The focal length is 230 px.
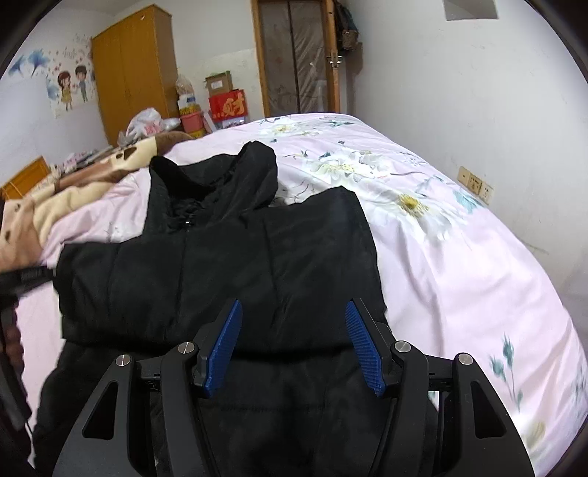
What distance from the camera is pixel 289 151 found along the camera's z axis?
62.2 cm

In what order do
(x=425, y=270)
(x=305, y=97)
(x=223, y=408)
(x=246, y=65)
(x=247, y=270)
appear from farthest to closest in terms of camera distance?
(x=305, y=97) → (x=246, y=65) → (x=425, y=270) → (x=247, y=270) → (x=223, y=408)

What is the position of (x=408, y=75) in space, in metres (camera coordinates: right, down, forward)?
(0.824, -1.214, 1.097)

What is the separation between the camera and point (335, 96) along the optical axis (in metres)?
1.697

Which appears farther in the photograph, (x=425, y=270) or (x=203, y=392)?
(x=425, y=270)

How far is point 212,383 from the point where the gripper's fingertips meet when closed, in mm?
71

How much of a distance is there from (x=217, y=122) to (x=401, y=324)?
2654mm

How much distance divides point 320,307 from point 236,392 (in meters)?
0.111

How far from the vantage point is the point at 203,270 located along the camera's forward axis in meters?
0.213

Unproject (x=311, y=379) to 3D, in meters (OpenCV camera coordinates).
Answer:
(0.017, 0.115, 0.172)

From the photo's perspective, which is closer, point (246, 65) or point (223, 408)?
point (223, 408)

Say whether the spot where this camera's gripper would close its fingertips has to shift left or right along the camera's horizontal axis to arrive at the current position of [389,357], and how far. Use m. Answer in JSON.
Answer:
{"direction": "right", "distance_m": 0.035}

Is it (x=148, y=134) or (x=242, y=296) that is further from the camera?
(x=148, y=134)

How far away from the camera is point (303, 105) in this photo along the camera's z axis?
8.484 ft

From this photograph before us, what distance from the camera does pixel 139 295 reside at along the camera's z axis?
18.6cm

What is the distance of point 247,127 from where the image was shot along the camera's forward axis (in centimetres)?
96.9

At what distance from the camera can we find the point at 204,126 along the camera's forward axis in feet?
7.144

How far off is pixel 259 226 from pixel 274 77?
114.34 inches

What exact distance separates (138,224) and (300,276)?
17.60 inches

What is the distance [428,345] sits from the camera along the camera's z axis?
194 mm

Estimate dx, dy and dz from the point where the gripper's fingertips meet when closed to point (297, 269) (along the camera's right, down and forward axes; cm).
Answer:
(0.4, -1.6, 8.6)

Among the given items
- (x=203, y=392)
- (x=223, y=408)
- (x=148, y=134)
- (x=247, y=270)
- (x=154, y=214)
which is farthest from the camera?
(x=148, y=134)

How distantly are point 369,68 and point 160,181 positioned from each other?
2.193 metres

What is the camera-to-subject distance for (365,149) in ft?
1.658

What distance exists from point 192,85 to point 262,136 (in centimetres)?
206.5

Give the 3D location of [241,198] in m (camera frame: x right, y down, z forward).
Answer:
(-0.078, -0.076, 0.343)

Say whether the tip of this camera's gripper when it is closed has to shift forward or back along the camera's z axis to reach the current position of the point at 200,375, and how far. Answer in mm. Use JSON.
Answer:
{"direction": "back", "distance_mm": 64}
